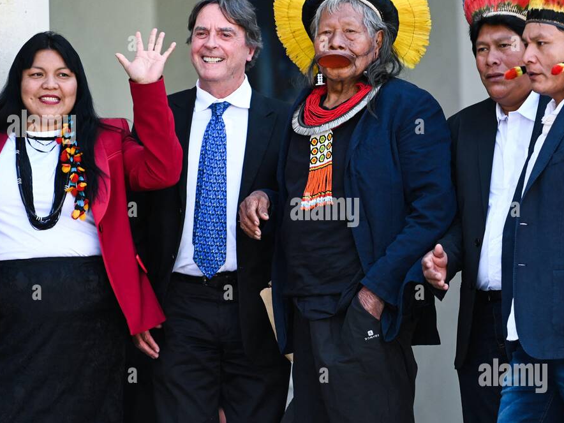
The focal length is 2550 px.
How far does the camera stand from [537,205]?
7981 mm

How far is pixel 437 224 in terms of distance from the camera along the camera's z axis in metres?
8.76

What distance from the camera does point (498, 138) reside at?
9062mm

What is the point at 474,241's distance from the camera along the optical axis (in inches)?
347

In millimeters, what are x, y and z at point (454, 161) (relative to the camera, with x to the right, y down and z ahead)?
(619, -179, 9134)

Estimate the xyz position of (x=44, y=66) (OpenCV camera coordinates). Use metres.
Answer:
(-0.85, -0.52, 9.14)

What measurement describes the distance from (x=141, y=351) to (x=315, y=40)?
4.68ft

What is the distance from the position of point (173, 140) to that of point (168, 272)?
0.67 metres

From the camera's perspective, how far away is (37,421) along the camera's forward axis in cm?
872

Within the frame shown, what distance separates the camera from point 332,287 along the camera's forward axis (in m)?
8.75

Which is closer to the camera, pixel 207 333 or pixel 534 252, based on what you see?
pixel 534 252

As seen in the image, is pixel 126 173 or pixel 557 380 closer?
pixel 557 380

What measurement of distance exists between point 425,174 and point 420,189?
6 centimetres

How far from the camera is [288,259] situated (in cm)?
899

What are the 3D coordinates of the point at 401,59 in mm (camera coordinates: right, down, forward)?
(440, -559, 9376)

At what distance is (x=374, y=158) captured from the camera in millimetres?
8795

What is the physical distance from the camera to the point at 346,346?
8.66 m

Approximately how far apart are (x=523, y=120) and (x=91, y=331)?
169cm

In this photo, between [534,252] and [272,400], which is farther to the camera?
[272,400]

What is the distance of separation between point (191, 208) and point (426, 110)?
1.12 metres

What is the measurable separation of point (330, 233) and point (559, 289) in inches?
47.1
